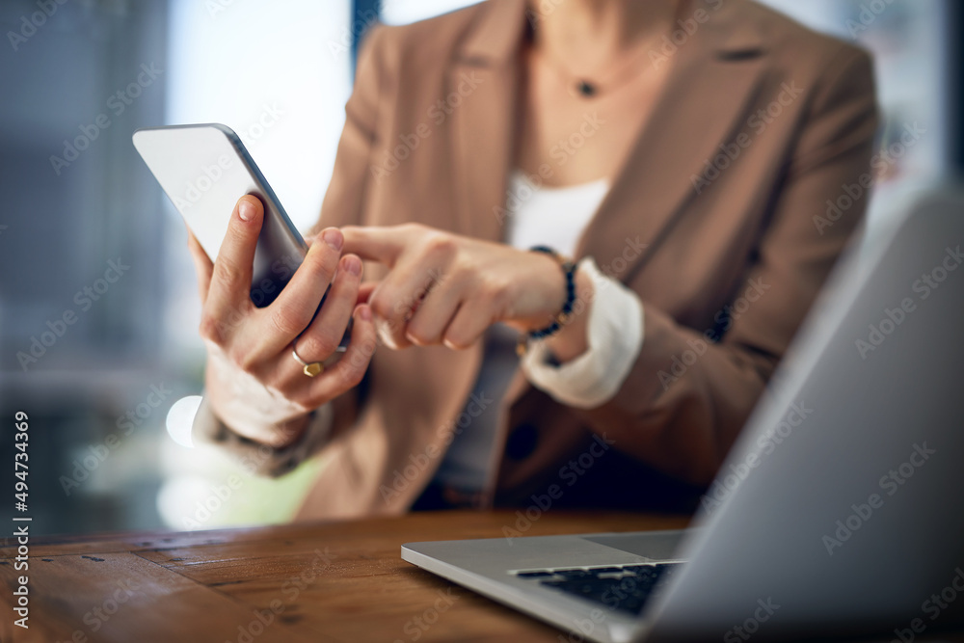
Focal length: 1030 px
Q1. What is the depth value of the white shirt cuff at 601,352?
A1. 74.5 cm

Q2. Give the 3D distance separating the smartphone at 216,193 and the beaded bracelet at 565,307.
A2. 26.5 cm

Q3. What is the range offset of the surface at 254,332 behind the surface at 778,462?
A3. 19.8 cm

Q4. Guess how far the smartphone at 216,193 is from the lens.
A4. 56.8 cm

